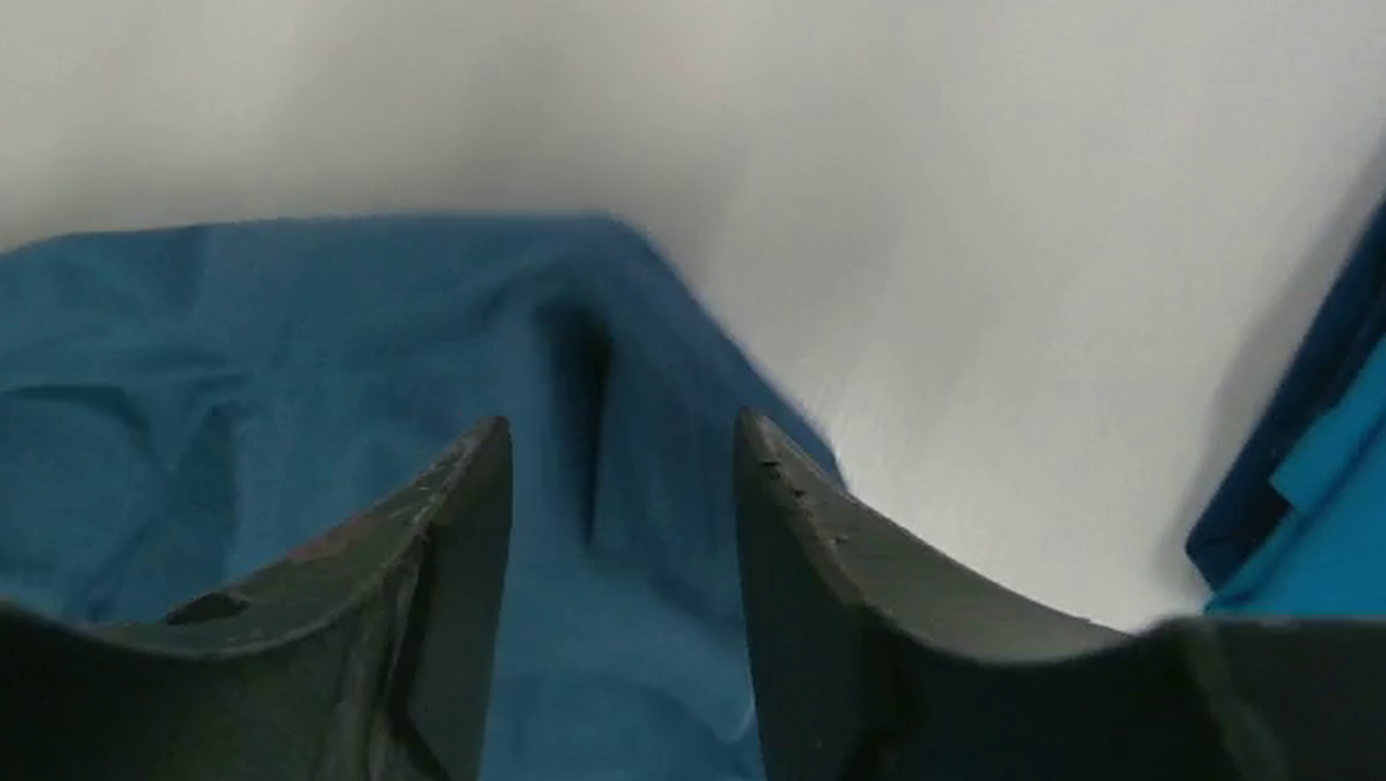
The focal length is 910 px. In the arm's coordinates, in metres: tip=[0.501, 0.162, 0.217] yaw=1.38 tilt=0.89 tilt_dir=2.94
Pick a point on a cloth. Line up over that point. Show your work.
Cloth: pixel (146, 410)
Where the gripper would land: (624, 378)
Offset right in the image ≈ -0.164 m
Offset up in the image ≈ -0.011 m
Image right, in the arm's axes = (cos(yaw), sin(yaw)) = (cos(1.38), sin(1.38)) = (0.190, 0.982)
Image up, in the arm's axes = (-sin(yaw), cos(yaw)) = (-0.982, 0.190)
Move = offset right × image right + offset up × image up = -0.164 × (0.190, 0.982) + (-0.011) × (-0.982, 0.190) = (-0.020, -0.163) m
Target = tip + move = (0.501, 0.162) + (-0.020, -0.163) = (0.481, -0.001) m
Length of the move = √((-0.020)² + (-0.163)²) = 0.164 m
Lined up to begin with (within 0.02 m)? 0.164 ≥ 0.02, so no
